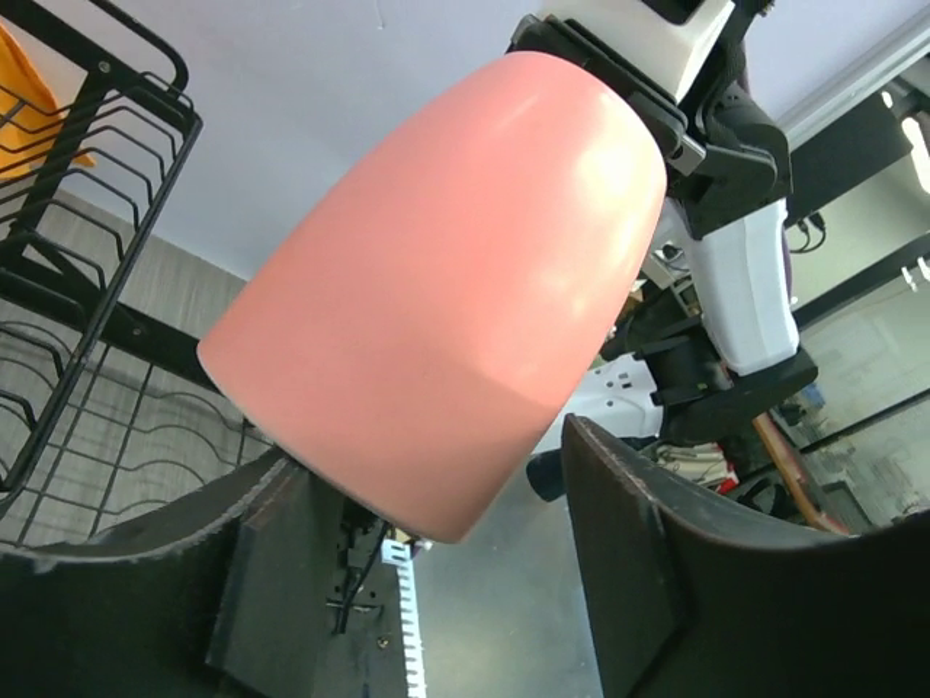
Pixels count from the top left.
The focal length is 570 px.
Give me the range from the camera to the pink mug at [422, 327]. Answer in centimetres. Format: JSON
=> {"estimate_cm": 11.4}
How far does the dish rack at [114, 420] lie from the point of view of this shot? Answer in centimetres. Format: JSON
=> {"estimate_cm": 43.5}
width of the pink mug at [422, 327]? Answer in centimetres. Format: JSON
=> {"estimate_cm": 7.1}
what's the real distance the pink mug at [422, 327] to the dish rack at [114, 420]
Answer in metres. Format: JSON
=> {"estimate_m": 0.418}
